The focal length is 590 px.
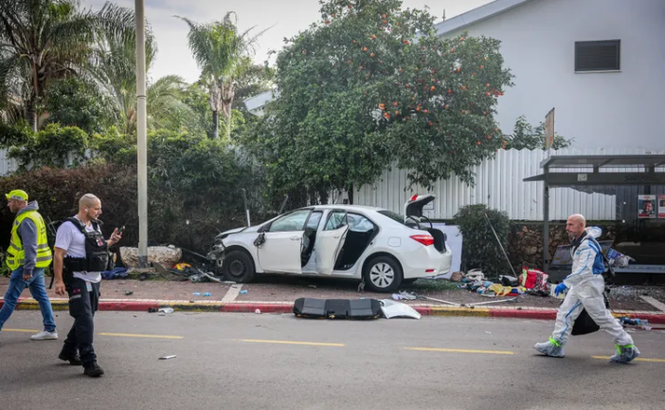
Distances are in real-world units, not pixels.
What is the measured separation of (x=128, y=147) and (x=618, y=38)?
47.4 ft

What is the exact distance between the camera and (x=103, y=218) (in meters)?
13.4

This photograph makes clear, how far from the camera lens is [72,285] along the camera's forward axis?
5613mm

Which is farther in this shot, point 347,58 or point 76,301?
point 347,58

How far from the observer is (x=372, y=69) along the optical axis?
1334cm

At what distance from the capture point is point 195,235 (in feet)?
43.4

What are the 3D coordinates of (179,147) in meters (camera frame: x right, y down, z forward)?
(-3.68, -1.38, 14.13)

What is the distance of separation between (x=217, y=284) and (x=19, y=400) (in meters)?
6.48

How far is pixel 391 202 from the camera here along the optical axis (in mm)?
13961

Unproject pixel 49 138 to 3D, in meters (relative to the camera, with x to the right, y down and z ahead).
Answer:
(-7.67, -1.81, 15.91)

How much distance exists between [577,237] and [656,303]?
4.71 metres

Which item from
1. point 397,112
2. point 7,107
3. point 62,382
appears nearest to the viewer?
point 62,382

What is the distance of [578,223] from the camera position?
639cm

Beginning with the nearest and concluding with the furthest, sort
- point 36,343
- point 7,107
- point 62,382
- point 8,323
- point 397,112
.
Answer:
point 62,382 → point 36,343 → point 8,323 → point 397,112 → point 7,107

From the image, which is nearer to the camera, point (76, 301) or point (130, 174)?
point (76, 301)

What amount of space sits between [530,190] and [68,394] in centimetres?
1090

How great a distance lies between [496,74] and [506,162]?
6.70 feet

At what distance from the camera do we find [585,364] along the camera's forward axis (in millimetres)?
6168

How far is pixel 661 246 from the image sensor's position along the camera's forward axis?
39.5 feet

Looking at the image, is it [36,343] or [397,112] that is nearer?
[36,343]

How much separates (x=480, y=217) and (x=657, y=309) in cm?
380

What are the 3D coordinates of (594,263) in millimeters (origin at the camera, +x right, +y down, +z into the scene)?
(2786, 620, 6242)

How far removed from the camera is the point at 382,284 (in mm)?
10305
